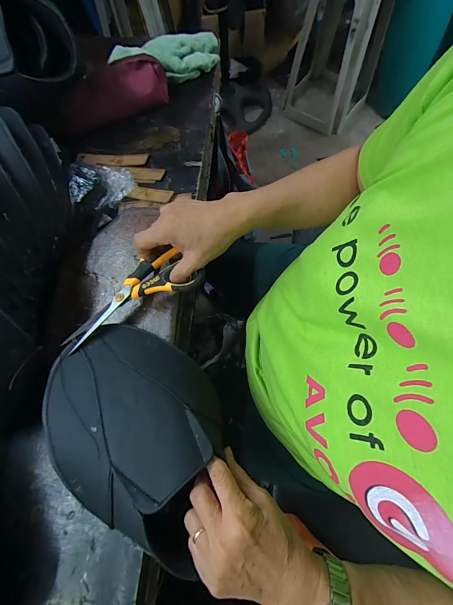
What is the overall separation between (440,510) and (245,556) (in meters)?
0.158

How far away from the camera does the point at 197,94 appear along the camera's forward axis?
52.9 centimetres

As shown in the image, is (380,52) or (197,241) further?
(380,52)

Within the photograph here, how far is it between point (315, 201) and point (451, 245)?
0.209 m

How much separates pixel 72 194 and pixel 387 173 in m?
0.405

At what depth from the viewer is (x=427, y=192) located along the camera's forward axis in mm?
169

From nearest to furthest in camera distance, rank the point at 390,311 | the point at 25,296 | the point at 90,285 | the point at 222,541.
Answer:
the point at 390,311 → the point at 222,541 → the point at 25,296 → the point at 90,285

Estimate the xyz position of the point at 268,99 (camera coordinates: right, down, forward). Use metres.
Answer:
(0.223, -1.087, 1.469)

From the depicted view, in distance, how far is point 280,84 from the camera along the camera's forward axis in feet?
5.080

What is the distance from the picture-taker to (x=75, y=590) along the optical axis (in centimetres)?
29.0

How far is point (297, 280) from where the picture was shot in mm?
287

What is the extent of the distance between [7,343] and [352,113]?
1.672 metres

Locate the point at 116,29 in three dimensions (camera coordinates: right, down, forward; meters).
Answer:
(-0.782, -1.929, 1.941)

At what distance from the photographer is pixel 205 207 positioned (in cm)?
31.9

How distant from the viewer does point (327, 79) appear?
1.407 metres

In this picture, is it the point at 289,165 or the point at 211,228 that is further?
the point at 289,165

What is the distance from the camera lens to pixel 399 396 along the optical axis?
16.5cm

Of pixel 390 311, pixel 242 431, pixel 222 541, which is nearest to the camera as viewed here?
pixel 390 311

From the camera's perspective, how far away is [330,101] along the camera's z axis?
1411 millimetres

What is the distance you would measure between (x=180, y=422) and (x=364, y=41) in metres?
1.480

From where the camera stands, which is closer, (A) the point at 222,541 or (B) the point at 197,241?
(A) the point at 222,541

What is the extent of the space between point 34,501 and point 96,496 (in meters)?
0.114

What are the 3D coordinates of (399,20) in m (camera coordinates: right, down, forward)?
(0.717, -1.164, 1.135)
